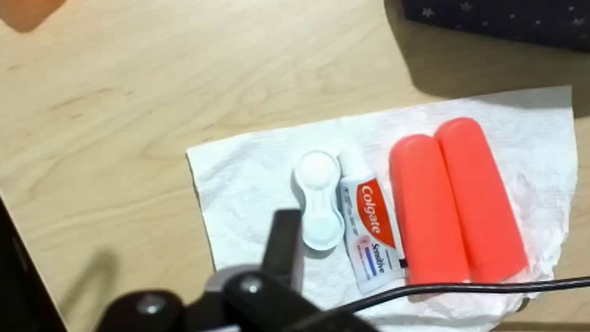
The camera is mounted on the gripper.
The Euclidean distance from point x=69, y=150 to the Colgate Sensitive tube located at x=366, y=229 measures 19.2 cm.
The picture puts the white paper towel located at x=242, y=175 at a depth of 37.3 cm.
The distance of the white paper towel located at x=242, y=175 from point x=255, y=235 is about 4.0 cm.
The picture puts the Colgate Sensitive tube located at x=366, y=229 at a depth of 37.8 cm.
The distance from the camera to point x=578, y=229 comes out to 41.8 cm.
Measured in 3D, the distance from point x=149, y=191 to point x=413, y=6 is 20.9 cm.
